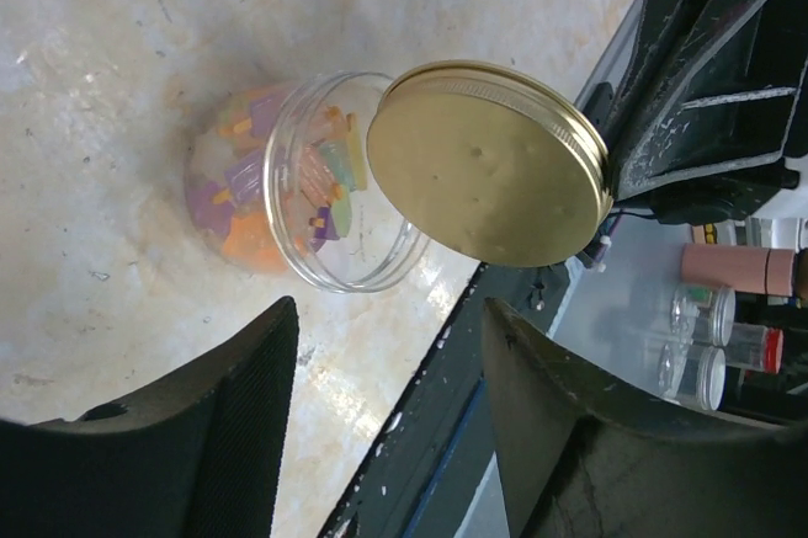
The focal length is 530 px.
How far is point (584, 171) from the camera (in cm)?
15.0
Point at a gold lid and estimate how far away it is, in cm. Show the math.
Location: (484, 149)
Edges: (379, 107), (602, 218)
Size in pixels = √((602 - 379)² + (218 - 107)²) = 249 px
Physical size ≈ 7.6 cm
Distance = focal length · physical size / size in pixels = 530 · 7.6 / 249 = 16.2 cm
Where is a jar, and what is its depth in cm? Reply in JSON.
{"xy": [292, 212], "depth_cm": 17.6}
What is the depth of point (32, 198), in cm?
16.9
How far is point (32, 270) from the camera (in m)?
0.170
